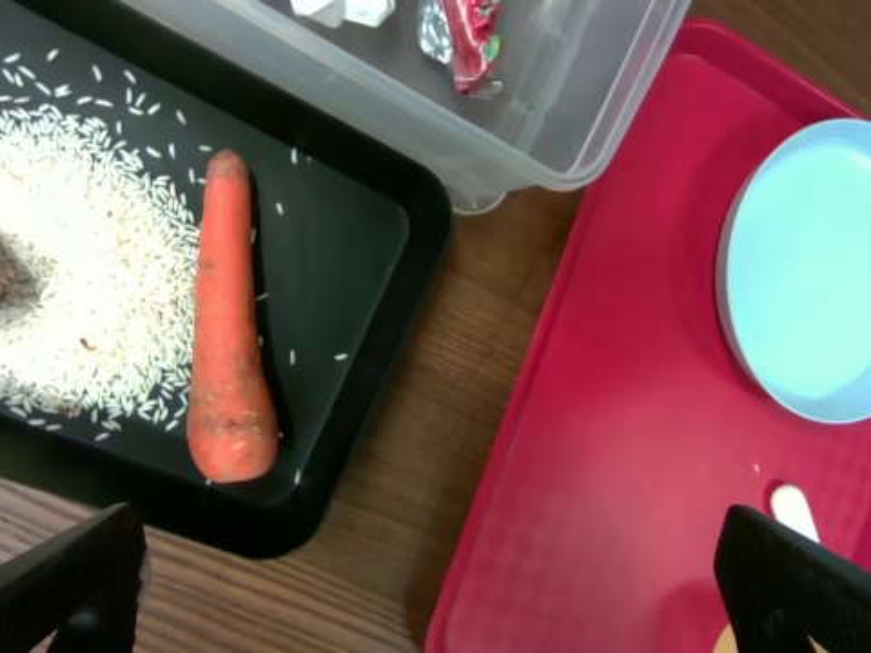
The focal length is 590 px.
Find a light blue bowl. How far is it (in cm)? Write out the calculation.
Position in the image: (837, 253)
Opposite edges: (837, 120), (837, 421)
Span in pixels = 421 - 120 = 301 px
Physical span ~ 18.6 cm
Distance from the camera = focal length * physical span / span in pixels = 590 * 18.6 / 301 = 36.5 cm
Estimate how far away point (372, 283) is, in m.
0.297
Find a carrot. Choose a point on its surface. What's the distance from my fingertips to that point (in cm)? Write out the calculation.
Where the fingertips would meet: pixel (431, 536), depth ~ 9.5 cm
Carrot: pixel (231, 434), depth ~ 24.5 cm
Forward = object depth - fingertip depth = 24.5 - 9.5 = 15.0 cm
Right of the fingertips ~ -8.5 cm
Down from the fingertips ~ 1.1 cm
Distance = sqrt(forward**2 + right**2 + down**2) = sqrt(15.0**2 + (-8.5)**2 + 1.1**2) = 17.3 cm
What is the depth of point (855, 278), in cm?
38.2
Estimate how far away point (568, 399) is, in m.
0.331
